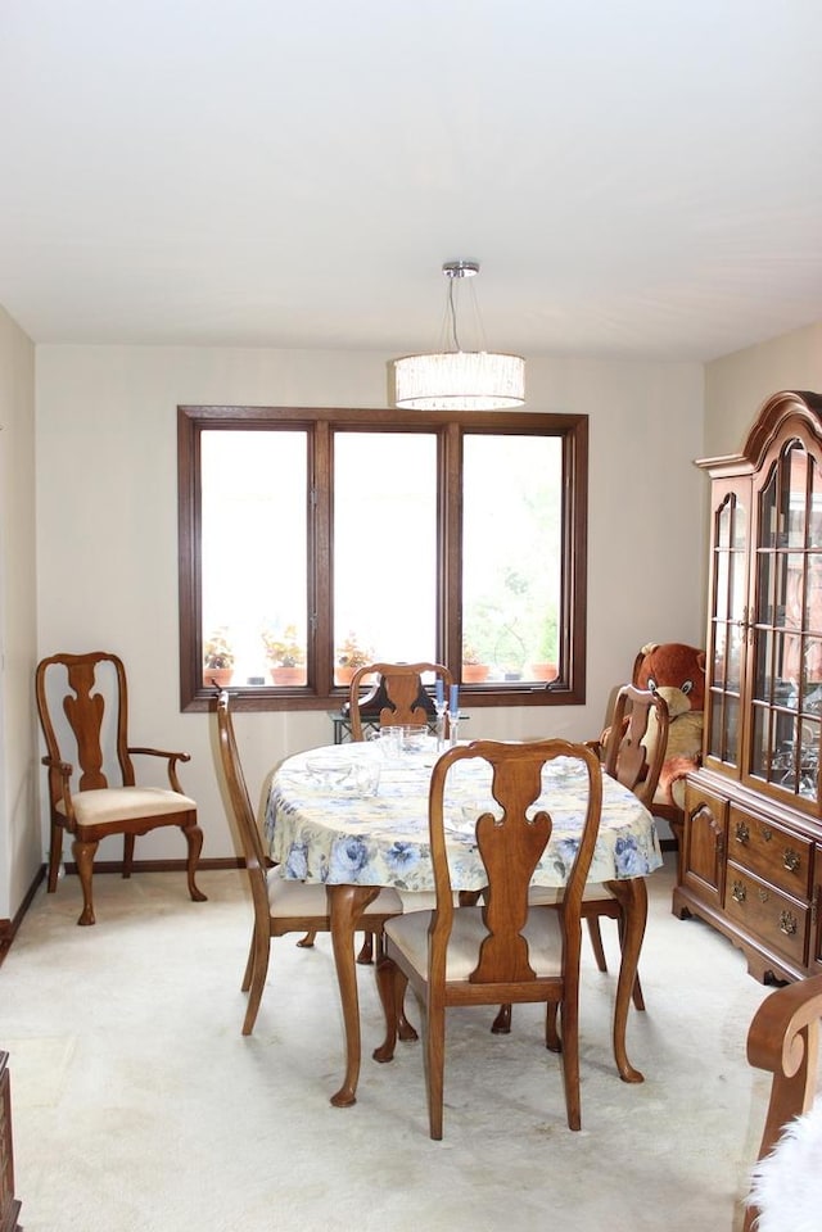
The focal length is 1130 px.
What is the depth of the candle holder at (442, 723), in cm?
406.2
